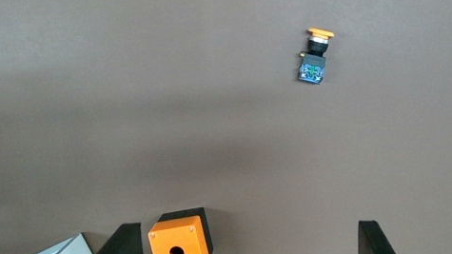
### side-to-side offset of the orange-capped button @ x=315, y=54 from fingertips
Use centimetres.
7.3 right

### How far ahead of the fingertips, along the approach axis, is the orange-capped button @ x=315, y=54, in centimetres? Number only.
37.9

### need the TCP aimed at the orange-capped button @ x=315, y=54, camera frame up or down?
up

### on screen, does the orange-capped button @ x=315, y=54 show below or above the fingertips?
above

